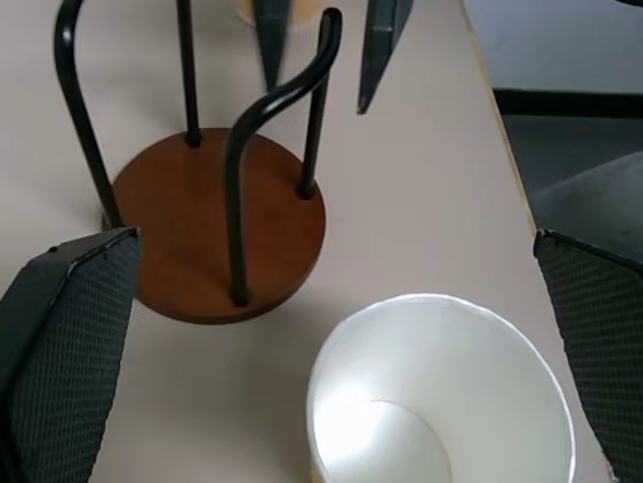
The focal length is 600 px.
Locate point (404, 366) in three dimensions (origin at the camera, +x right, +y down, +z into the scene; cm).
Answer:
(3.0, 4.6, 22.6)

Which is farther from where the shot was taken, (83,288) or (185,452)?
(185,452)

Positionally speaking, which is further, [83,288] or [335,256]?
[335,256]

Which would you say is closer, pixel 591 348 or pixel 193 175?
pixel 591 348

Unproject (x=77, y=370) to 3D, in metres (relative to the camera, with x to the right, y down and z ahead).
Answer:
(-0.031, 0.016, 0.074)

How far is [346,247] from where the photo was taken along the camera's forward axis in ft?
0.965

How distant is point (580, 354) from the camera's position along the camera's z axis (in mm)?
95

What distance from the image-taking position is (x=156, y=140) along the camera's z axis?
30.7 centimetres

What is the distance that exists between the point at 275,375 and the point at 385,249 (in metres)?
0.084

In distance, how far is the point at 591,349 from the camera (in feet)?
0.300

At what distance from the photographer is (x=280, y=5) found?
8.81 inches

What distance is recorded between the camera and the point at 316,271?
0.937ft

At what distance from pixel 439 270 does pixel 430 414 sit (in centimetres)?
7.5

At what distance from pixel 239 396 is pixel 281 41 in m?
0.146

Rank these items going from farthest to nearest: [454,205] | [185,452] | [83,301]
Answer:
[454,205]
[185,452]
[83,301]

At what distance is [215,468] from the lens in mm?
235

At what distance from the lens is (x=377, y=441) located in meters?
0.248

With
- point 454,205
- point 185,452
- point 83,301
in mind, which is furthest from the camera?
point 454,205

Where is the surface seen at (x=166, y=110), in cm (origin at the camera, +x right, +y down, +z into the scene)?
(-8.5, -7.1, 31.6)

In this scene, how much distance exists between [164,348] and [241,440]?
5.1cm

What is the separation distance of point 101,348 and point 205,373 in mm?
176

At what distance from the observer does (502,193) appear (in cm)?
32.3

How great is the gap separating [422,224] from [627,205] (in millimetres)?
239
